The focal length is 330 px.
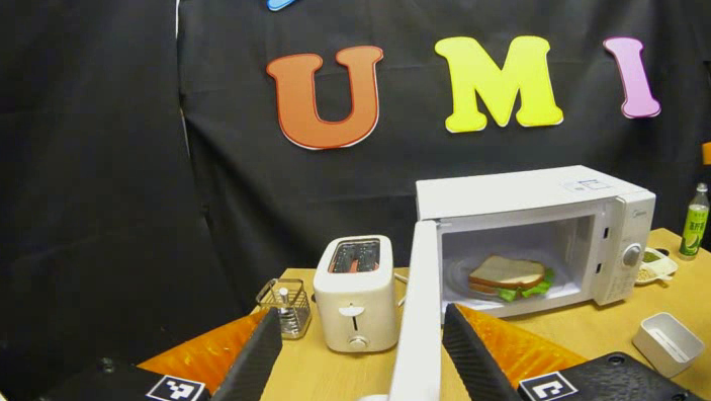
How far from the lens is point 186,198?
751 millimetres

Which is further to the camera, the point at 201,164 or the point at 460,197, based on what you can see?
the point at 201,164

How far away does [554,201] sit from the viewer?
1.360 ft

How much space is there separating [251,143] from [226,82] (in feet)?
0.653

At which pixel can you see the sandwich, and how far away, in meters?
[509, 275], 0.490 meters

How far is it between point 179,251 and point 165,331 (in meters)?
0.251

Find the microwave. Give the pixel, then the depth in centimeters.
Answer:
(534,196), 44.9 centimeters

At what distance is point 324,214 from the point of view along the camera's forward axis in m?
0.828

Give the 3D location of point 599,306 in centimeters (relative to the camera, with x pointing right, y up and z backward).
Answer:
(44.7, -23.7, -44.6)

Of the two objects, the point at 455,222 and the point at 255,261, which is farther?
the point at 255,261

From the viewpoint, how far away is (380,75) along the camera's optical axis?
75.5 cm

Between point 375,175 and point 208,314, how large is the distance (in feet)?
2.099

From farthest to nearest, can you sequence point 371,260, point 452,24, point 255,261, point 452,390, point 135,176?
point 255,261
point 452,24
point 135,176
point 371,260
point 452,390

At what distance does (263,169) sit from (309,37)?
1.338ft

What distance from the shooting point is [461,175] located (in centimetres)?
80.6

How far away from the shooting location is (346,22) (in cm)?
72.4

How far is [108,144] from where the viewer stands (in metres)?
0.556

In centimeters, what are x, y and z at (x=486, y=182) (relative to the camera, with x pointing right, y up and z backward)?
(24.6, 3.5, -56.9)

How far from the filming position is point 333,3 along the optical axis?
70.9 cm
